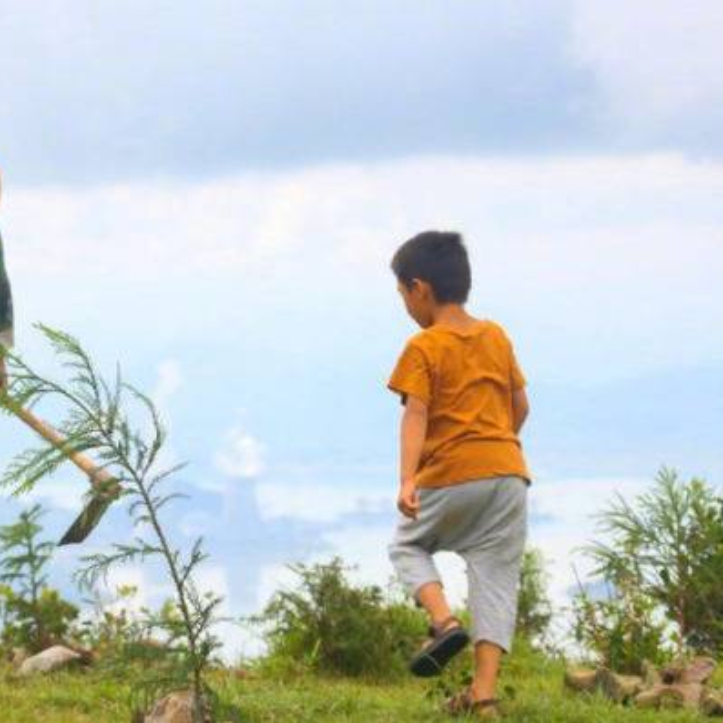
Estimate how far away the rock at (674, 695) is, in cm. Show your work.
Edge pixels: (642, 694), (705, 694)
Actual size ≈ 27.9 cm
Apparent size = 705 - 642 = 63 px
Focal length ≈ 2730 px
Distance from the camera = focal length * actual size / apparent size = 2730 * 27.9 / 63 = 1209.0 cm
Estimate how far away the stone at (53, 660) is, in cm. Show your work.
Edge pixels: (17, 674), (77, 650)
Actual size ≈ 33.1 cm
Apparent size = sqrt((77 - 17)^2 + (674 - 650)^2) = 65 px
Distance from the camera = focal length * actual size / apparent size = 2730 * 33.1 / 65 = 1390.2 cm
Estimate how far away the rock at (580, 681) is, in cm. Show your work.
Edge pixels: (563, 679), (597, 679)
Actual size ≈ 15.5 cm
Apparent size = 597 - 563 = 34 px
Distance from the camera = focal length * actual size / apparent size = 2730 * 15.5 / 34 = 1244.6 cm
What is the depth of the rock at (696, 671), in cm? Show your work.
Edge pixels: (682, 668), (716, 668)
Actual size ≈ 15.5 cm
Apparent size = 716 - 682 = 34 px
Distance from the camera = focal length * actual size / apparent size = 2730 * 15.5 / 34 = 1244.6 cm
